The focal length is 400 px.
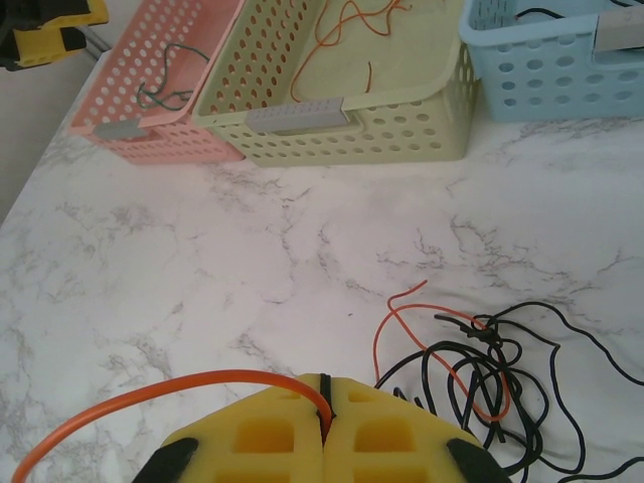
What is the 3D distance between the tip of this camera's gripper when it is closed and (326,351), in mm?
181

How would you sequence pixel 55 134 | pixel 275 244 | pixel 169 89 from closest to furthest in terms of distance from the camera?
pixel 275 244 < pixel 169 89 < pixel 55 134

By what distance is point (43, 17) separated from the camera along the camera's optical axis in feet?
0.950

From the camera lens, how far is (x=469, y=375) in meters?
0.223

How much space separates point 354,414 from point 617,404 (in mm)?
184

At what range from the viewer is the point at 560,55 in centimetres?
20.4

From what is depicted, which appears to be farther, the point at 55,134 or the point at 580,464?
the point at 55,134

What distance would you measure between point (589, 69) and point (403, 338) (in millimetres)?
181

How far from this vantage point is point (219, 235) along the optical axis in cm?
36.9

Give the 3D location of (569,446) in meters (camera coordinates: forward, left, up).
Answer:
(0.190, -0.119, -0.097)

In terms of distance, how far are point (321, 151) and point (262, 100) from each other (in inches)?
4.27

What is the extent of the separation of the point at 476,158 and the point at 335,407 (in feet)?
0.808

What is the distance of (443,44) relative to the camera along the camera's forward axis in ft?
1.083

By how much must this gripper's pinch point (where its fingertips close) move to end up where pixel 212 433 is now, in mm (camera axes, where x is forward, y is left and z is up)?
(-27, 19, 4)

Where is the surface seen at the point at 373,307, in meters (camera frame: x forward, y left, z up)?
(0.267, -0.035, -0.042)

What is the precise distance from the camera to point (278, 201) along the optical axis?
35.1 cm

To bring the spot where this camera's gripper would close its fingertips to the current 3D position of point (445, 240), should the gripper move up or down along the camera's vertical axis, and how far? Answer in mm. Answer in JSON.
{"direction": "up", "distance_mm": 38}

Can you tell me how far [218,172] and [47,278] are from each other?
26.9 centimetres

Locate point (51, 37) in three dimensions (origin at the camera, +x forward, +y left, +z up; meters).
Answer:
(0.342, 0.235, 0.180)

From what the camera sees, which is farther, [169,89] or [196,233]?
[169,89]

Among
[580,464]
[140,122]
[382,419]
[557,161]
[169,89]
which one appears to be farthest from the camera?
[169,89]

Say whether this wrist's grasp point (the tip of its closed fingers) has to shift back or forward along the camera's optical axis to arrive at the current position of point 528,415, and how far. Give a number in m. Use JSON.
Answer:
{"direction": "forward", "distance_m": 0.109}

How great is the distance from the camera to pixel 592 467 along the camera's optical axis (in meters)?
0.183

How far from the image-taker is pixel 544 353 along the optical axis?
0.690 feet

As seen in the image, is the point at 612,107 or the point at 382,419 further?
the point at 612,107

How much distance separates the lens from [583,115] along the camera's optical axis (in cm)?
24.5

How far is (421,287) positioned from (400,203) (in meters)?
0.067
